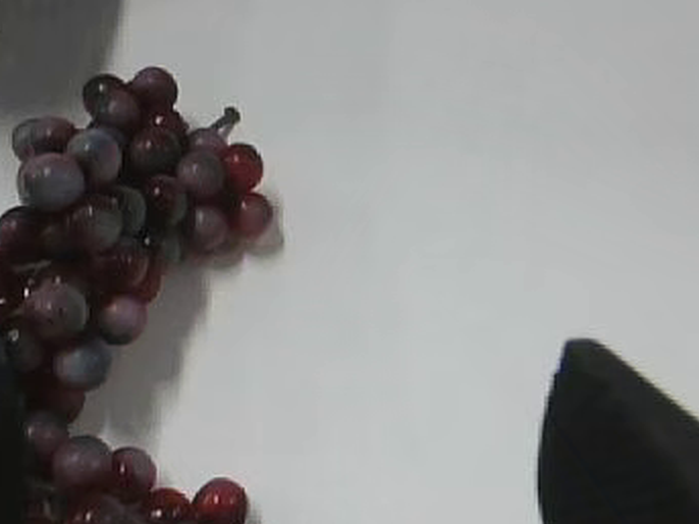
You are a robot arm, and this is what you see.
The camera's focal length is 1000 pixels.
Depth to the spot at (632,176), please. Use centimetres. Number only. 40.9
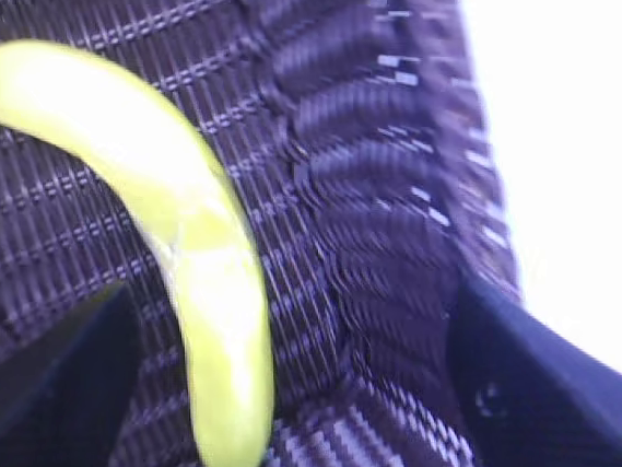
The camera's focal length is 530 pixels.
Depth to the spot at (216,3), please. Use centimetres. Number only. 21.1
